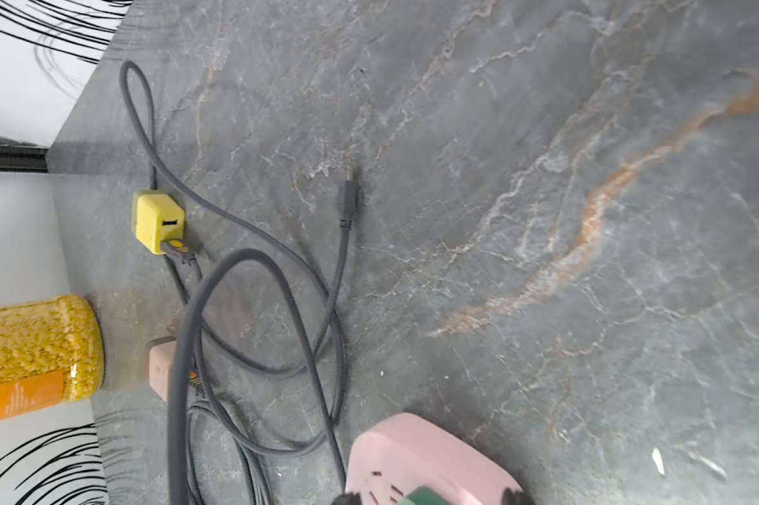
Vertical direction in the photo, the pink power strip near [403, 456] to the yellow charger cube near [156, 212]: up.
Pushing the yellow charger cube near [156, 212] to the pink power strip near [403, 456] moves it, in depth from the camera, closer
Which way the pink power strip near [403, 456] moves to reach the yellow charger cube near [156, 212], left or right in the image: left.
